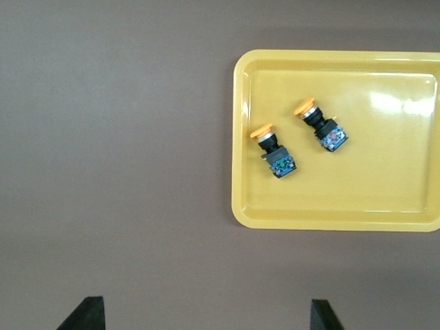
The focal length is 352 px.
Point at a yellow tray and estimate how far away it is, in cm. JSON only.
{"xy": [413, 205], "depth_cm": 55.6}
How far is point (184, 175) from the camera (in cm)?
55.6
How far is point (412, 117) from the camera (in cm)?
54.0
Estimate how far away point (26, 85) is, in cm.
54.4
